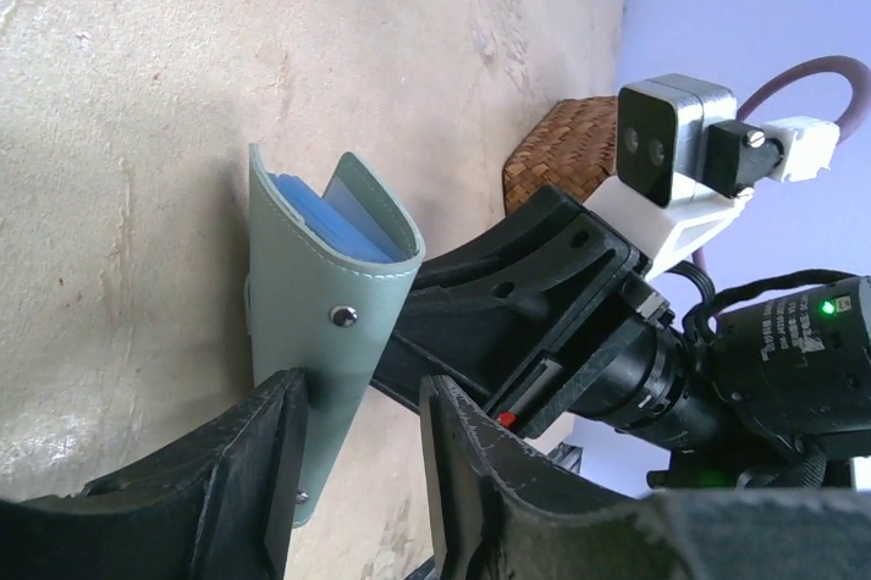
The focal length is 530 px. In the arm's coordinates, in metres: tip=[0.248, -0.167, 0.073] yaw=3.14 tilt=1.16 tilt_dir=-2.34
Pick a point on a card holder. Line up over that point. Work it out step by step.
Card holder: pixel (338, 241)
Where the gripper would land: (349, 379)
Gap right in the picture ≈ -0.005 m
Gap up in the picture ≈ 0.039 m
Picture right, in the arm's axes = (cos(yaw), sin(yaw)) = (cos(3.14), sin(3.14)) = (-1.000, 0.002)
Picture up, in the arm's axes = (-sin(yaw), cos(yaw)) = (-0.002, -1.000)
Move = gap right · picture right + gap up · picture up = -0.005 · (-1.000, 0.002) + 0.039 · (-0.002, -1.000) = (0.005, -0.039) m
Target = tip + move = (0.248, -0.167) + (0.005, -0.039) = (0.253, -0.206) m
Length of the move = √(0.005² + (-0.039)²) = 0.039 m
Lined up to begin with (within 0.02 m)? 0.039 ≥ 0.02, so no
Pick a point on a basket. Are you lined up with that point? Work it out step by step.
Basket: pixel (561, 158)
Where the gripper would land: (349, 379)
Gap right in the picture ≈ 0.290 m
Gap up in the picture ≈ 0.099 m
Picture right, in the arm's axes = (cos(yaw), sin(yaw)) = (cos(3.14), sin(3.14)) = (-1.000, 0.002)
Picture up, in the arm's axes = (-sin(yaw), cos(yaw)) = (-0.002, -1.000)
Move = gap right · picture right + gap up · picture up = 0.290 · (-1.000, 0.002) + 0.099 · (-0.002, -1.000) = (-0.290, -0.098) m
Target = tip + move = (0.248, -0.167) + (-0.290, -0.098) = (-0.042, -0.265) m
Length of the move = √((-0.290)² + (-0.098)²) = 0.306 m
Lined up (within 0.02 m)? 0.306 ≥ 0.02, so no
